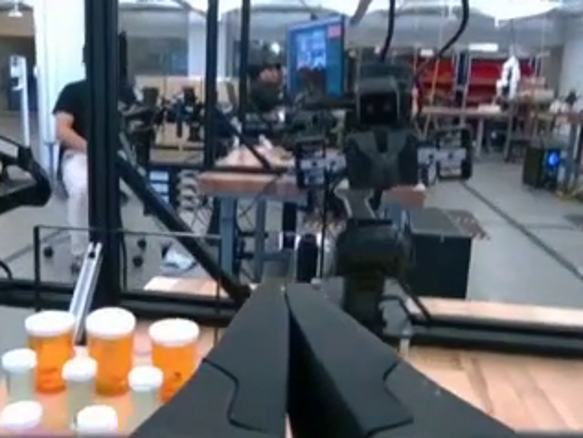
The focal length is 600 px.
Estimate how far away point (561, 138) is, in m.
5.339
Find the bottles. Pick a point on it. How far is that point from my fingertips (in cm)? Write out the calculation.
Where the fingertips would meet: at (295, 315), depth ≈ 10.9 cm
Bottles: at (109, 352), depth ≈ 54.7 cm
Forward = object depth − fingertip depth = 54.7 − 10.9 = 43.8 cm
Right of the fingertips ≈ -12.9 cm
Down from the fingertips ≈ 10.9 cm
Distance = √(forward² + right² + down²) = √(43.8² + (-12.9)² + 10.9²) = 46.9 cm
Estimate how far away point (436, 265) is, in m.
2.556
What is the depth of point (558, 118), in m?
5.206
